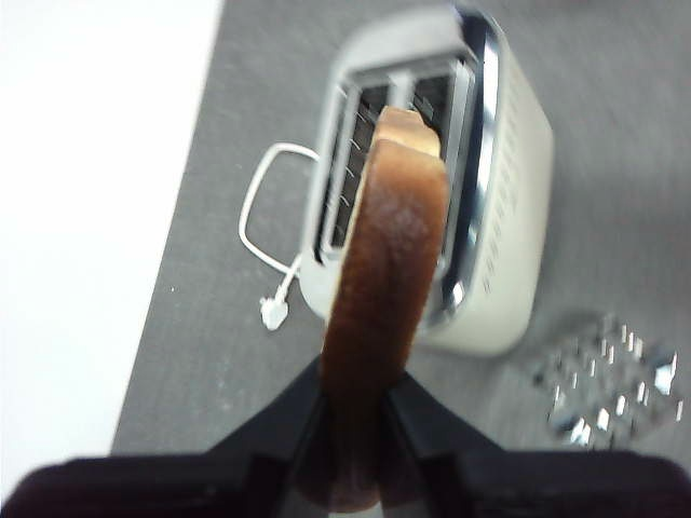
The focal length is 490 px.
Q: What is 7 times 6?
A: It's 42.
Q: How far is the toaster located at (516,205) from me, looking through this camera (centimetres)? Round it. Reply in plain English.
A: Somewhere near 39 cm.
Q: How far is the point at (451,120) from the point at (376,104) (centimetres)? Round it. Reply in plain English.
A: approx 10 cm
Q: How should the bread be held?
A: Gently, without squashing it.
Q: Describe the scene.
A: A slice of bread with a brown crust is held up in front of a cream-coloured toaster on a grey surface. The toaster's white cord and plug lie beside it, and a shiny metal object with rows of bright spots is at the lower right. The picture is somewhat blurry, with a bright white area on the left.
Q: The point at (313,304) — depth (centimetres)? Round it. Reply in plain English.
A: Somewhere near 40 cm.
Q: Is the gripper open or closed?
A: The gripper is closed around a piece of bread.
